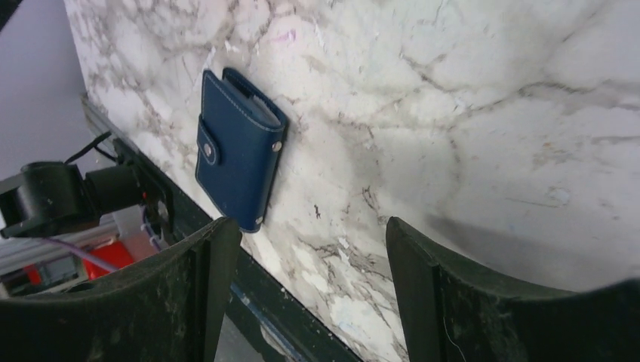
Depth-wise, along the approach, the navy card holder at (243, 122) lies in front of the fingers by eight centimetres.
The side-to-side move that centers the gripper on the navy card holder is four centimetres to the left.
